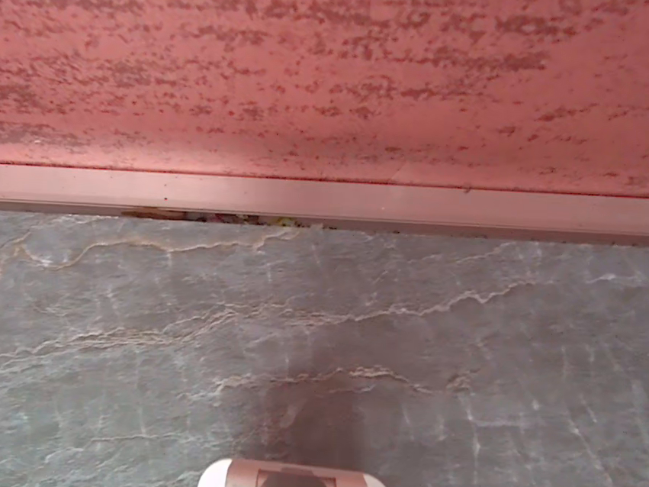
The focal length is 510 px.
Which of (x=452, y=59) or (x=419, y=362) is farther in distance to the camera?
(x=419, y=362)

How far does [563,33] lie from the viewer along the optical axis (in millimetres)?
200

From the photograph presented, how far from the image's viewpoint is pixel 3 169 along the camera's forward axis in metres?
0.25

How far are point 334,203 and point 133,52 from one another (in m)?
0.11

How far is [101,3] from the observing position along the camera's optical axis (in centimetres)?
18.0

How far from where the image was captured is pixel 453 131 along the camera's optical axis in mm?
248

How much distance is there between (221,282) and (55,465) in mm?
100

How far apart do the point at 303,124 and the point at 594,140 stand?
134mm

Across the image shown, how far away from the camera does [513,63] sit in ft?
0.69

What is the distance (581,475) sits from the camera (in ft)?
0.72

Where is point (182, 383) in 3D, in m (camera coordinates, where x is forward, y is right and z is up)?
(0.213, -0.062, -0.057)

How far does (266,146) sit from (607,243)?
173mm

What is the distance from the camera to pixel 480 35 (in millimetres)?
199

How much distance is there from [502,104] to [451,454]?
0.14 m

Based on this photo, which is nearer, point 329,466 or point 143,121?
point 329,466

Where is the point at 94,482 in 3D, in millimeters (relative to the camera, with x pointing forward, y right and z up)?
(192, -93, -90)

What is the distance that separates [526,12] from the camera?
0.19m

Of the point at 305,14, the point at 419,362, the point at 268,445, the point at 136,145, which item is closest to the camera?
the point at 305,14

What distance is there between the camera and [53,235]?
234 mm

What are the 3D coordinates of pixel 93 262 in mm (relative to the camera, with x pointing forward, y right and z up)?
(231, -109, -8)

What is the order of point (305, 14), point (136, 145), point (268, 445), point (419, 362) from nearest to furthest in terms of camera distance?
point (305, 14)
point (268, 445)
point (419, 362)
point (136, 145)

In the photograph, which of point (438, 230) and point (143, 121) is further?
point (438, 230)

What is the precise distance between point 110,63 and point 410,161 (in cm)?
14.6
